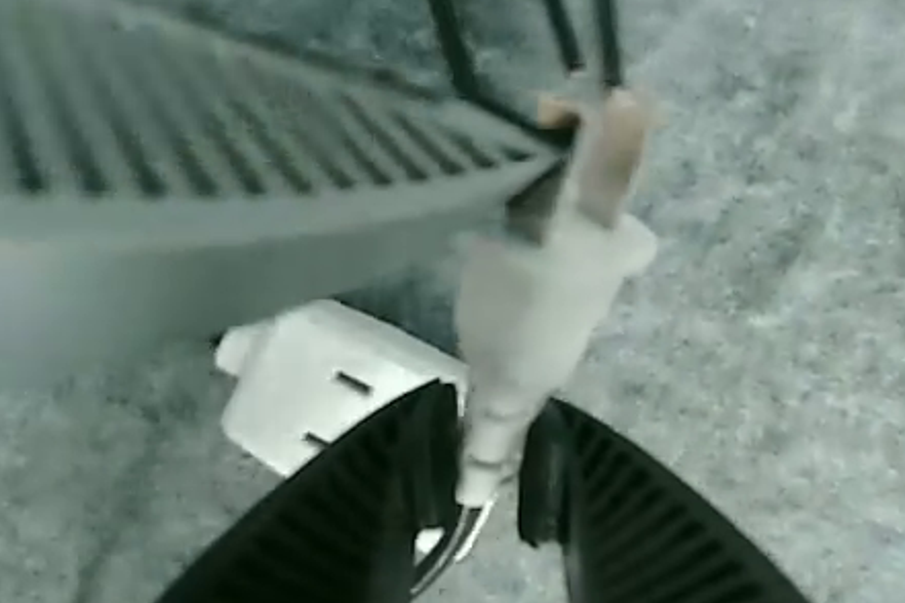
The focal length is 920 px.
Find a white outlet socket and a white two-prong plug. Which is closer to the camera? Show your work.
White outlet socket: pixel (317, 380), depth ≈ 15.8 cm
White two-prong plug: pixel (544, 273), depth ≈ 9.9 cm
Depths: 9.9 < 15.8
Answer: white two-prong plug
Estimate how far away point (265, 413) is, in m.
0.159
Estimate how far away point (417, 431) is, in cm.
11.0
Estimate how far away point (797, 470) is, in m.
0.177
